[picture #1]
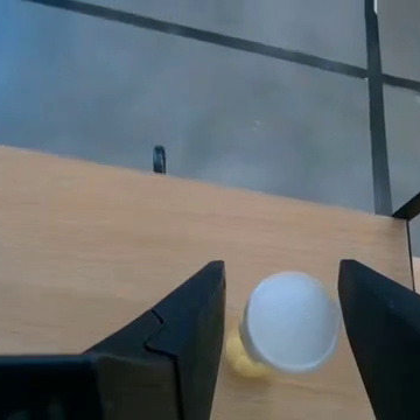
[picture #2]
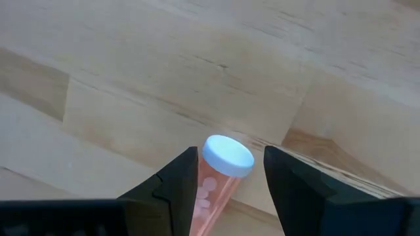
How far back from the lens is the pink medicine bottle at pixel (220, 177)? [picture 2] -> About 11.9 centimeters.
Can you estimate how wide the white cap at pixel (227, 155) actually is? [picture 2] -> About 2.0 centimeters.
